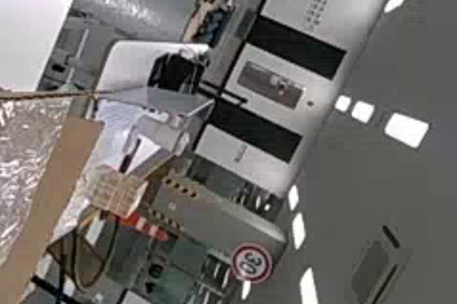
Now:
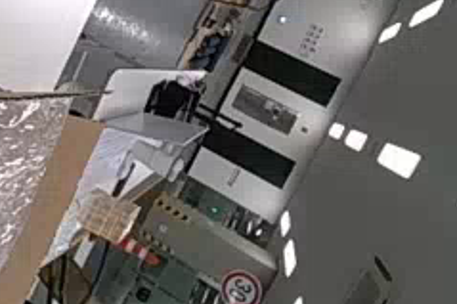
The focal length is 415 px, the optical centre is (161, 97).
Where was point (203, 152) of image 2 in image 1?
[210, 129]
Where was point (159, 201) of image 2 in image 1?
[167, 179]
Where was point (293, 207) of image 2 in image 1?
[301, 180]
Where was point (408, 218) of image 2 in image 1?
[416, 187]
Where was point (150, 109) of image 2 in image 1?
[153, 83]
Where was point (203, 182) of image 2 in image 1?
[210, 159]
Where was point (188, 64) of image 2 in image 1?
[191, 40]
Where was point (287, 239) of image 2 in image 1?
[296, 213]
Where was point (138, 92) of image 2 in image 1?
[140, 66]
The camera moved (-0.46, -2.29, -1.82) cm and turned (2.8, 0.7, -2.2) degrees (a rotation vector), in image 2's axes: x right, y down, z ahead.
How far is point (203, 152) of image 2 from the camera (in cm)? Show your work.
Match in image 1: (210, 129)
Lens distortion: small
Corrected for the turn = (210, 129) rotated by (-2.8, -0.7, 2.2) degrees = (203, 151)
Shift in y = 151 − 152 = -1 px, too small to triangulate
Estimated depth ≈ 1101.0 cm
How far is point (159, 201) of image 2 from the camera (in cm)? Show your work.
Match in image 1: (167, 179)
Lens distortion: small
Corrected for the turn = (167, 179) rotated by (-2.8, -0.7, 2.2) degrees = (158, 200)
Shift in x = 158 − 159 = -1 px, too small to triangulate
Estimated depth ≈ 855.0 cm
